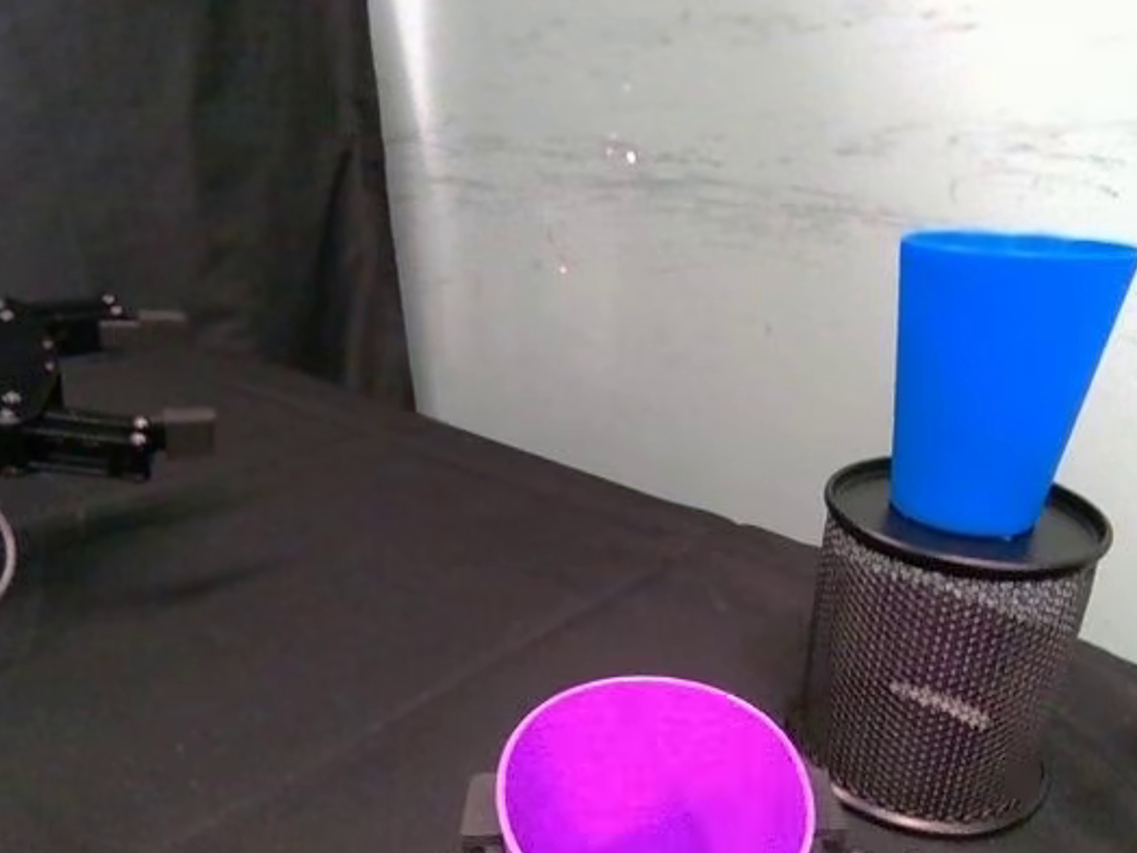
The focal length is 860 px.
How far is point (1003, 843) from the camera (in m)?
0.268
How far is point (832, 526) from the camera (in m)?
0.270
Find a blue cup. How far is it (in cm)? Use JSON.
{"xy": [1005, 315], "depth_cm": 22.1}
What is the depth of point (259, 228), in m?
0.838
